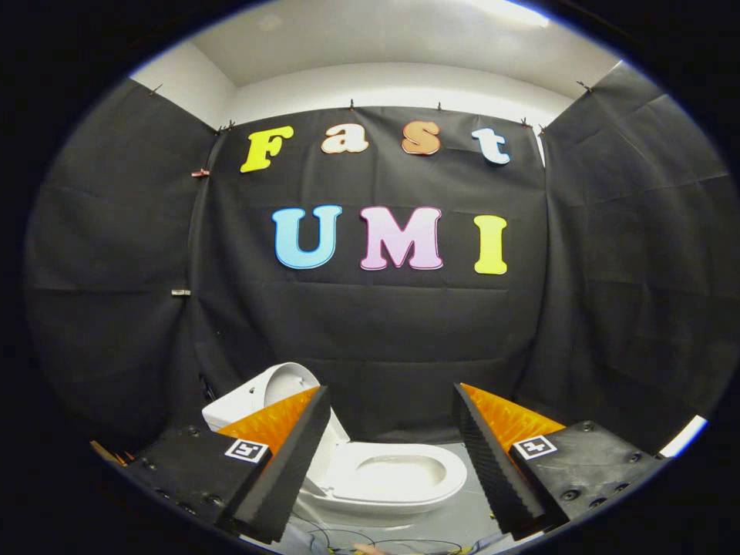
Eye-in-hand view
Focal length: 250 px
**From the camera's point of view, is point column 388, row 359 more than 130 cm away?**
No

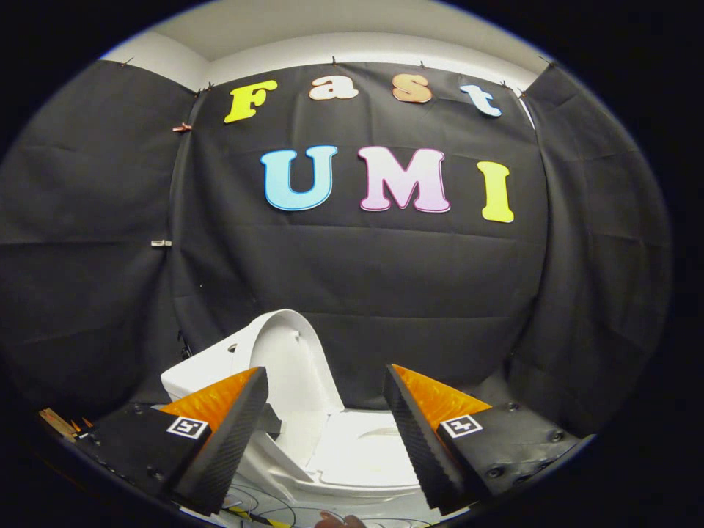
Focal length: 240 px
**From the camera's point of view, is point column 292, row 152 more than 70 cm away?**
Yes

